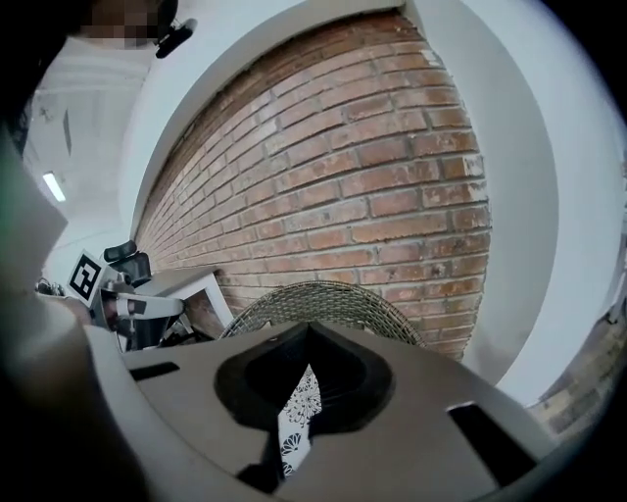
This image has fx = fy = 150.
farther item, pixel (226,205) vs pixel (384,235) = Pixel (226,205).
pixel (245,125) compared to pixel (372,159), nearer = Pixel (372,159).
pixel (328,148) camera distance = 12.8 inches.
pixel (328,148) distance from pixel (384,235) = 10.1 inches.
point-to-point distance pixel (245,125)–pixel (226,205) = 11.6 inches.
